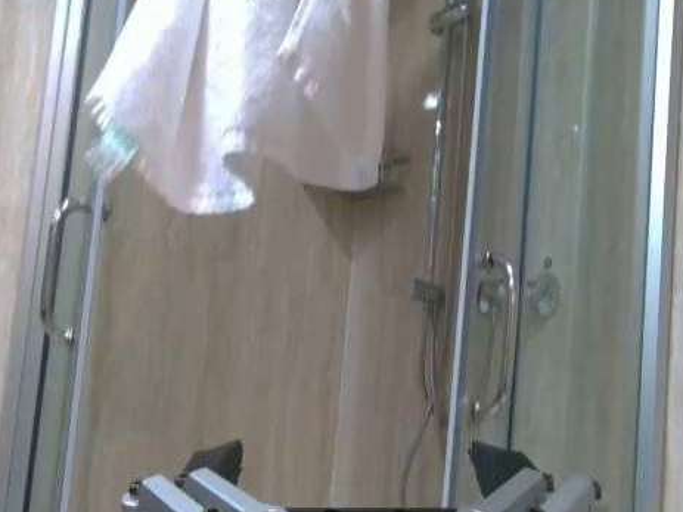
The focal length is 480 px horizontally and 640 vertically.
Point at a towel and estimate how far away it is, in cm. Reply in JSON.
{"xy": [233, 78], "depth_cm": 44.4}
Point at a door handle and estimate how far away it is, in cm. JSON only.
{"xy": [70, 207], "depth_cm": 68.7}
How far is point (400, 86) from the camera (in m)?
1.441
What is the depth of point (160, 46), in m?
0.490
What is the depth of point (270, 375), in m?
1.363
